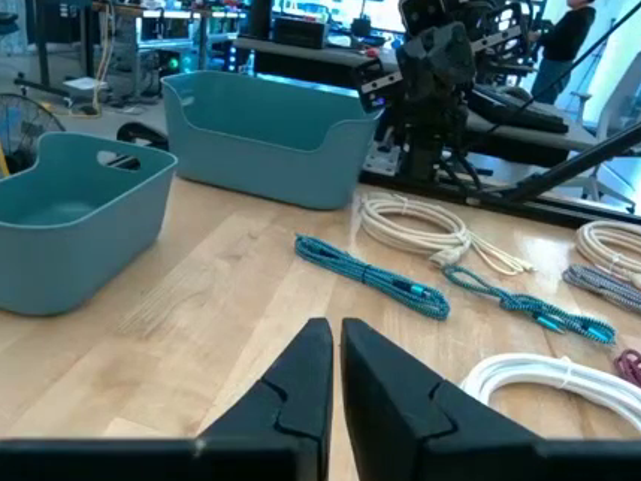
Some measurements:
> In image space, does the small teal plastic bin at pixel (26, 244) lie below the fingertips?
no
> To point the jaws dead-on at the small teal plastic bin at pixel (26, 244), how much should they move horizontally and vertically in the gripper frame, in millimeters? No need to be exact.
left 178 millimetres, down 46 millimetres
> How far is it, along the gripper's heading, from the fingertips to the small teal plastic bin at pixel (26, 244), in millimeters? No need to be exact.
194 millimetres
